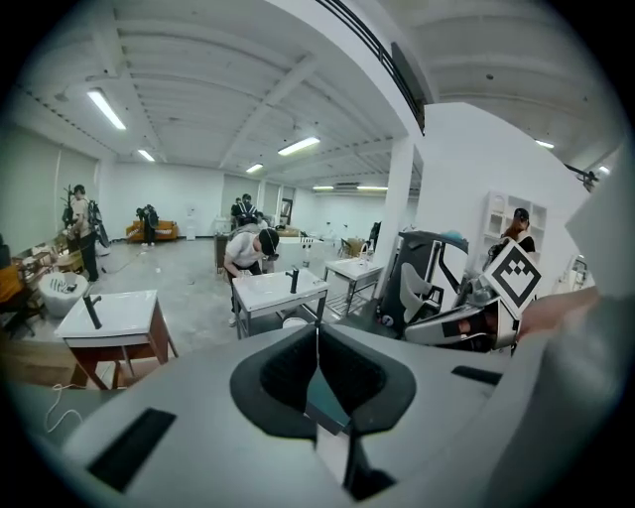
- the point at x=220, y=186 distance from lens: 4.83 m
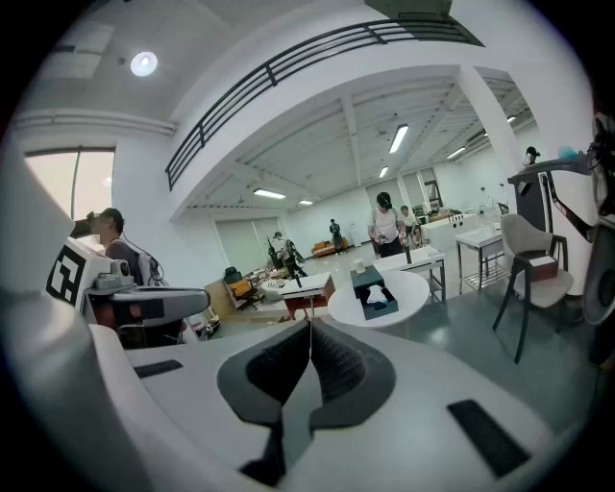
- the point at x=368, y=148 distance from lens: 3.32 m
